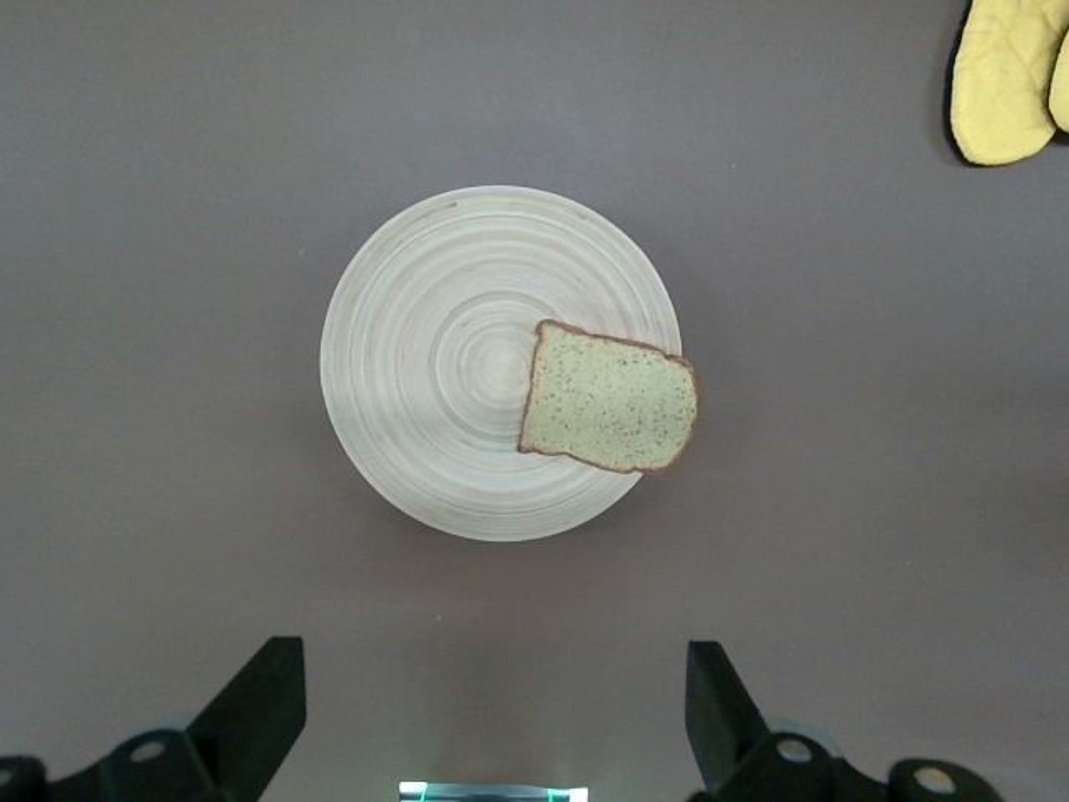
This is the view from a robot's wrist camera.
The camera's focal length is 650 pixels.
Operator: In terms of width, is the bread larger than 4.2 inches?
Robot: Yes
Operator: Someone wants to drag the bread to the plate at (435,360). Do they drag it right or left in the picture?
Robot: Left
